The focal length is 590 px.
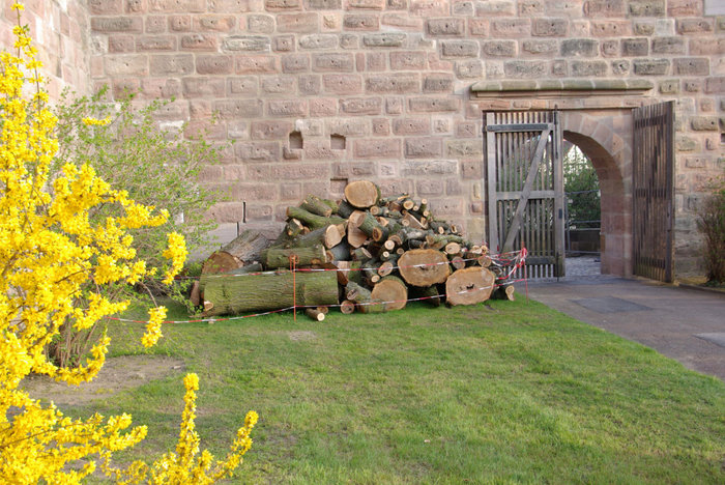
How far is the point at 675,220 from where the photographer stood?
9.55 m

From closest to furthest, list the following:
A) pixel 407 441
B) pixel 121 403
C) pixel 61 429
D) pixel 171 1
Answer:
pixel 61 429, pixel 407 441, pixel 121 403, pixel 171 1

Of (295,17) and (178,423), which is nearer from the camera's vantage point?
(178,423)

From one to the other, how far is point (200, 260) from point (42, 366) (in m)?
6.80

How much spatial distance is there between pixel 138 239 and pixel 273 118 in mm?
4412

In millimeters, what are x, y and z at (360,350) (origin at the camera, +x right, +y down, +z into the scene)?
(-14, 954, 5227)

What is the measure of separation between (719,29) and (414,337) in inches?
308

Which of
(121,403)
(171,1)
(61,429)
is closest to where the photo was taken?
(61,429)

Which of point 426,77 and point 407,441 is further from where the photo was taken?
point 426,77

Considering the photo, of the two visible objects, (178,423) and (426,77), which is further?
(426,77)

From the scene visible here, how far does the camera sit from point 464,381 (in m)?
4.20

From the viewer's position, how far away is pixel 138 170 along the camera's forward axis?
5.68 metres

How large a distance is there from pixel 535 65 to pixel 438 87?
1.61 metres

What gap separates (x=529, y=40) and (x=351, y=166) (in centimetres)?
347

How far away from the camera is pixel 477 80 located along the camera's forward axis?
30.8ft

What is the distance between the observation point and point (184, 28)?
9.16 meters

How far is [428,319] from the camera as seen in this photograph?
21.5 ft

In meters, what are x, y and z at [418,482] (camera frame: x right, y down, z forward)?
(0.26, 1.09, 2.69)

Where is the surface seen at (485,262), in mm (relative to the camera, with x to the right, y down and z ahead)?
(1515, 249, 7324)

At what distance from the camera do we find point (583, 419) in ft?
11.3

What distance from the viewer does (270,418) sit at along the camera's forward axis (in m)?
3.53

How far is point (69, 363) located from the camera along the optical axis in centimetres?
471

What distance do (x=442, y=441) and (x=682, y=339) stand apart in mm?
3395
